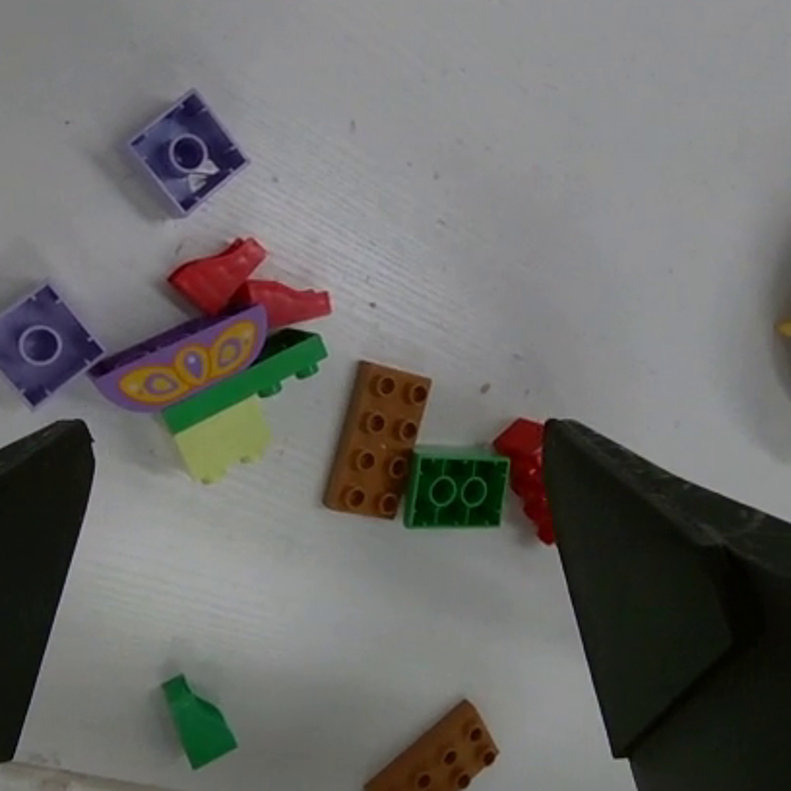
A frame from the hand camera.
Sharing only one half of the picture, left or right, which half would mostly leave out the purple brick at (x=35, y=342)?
right
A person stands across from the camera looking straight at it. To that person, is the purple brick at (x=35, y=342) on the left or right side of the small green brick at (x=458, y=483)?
right
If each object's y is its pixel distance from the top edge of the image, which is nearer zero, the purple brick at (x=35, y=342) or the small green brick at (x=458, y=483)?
the purple brick
